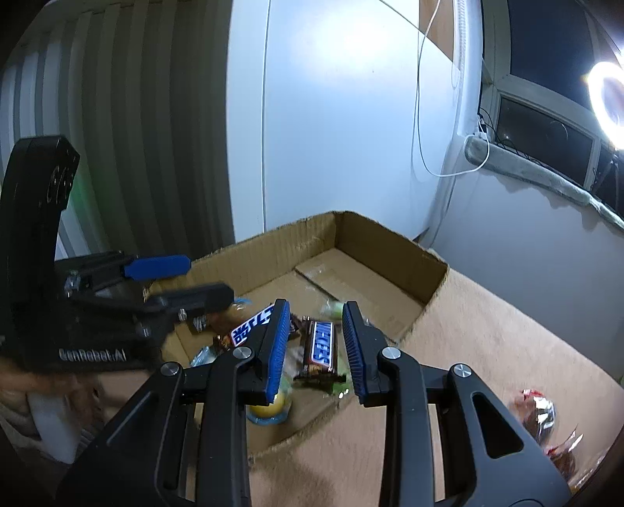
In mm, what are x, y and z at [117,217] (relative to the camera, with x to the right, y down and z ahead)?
(-256, -39, 237)

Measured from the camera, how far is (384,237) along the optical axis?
280 mm

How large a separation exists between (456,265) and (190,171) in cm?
77.5

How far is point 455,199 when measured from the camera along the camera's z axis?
0.629 meters

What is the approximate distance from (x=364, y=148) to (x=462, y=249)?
547 millimetres

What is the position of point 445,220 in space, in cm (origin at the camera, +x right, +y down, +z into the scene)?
(42.0, -8.7, 68.0)

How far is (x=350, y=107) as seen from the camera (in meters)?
0.264

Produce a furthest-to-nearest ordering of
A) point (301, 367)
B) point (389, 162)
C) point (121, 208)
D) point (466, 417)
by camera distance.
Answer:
point (389, 162)
point (121, 208)
point (301, 367)
point (466, 417)

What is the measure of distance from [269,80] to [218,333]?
236mm

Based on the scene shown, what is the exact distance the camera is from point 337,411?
0.513ft

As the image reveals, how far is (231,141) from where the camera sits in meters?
0.177

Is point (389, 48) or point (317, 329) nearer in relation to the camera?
point (317, 329)

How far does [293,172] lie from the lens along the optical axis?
0.825 ft

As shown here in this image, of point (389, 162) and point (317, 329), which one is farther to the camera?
point (389, 162)

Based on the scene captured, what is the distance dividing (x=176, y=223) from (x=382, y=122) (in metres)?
0.339

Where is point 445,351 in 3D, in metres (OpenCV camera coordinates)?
(0.136, 0.107, 0.204)

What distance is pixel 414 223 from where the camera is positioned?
0.604 meters

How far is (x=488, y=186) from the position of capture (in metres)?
0.537

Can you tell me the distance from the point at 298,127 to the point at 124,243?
0.899ft

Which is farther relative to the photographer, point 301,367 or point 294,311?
point 294,311

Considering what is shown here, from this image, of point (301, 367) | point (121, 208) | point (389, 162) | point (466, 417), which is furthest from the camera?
point (389, 162)

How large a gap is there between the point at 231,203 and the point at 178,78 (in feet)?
0.613

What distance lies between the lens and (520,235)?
1.631ft
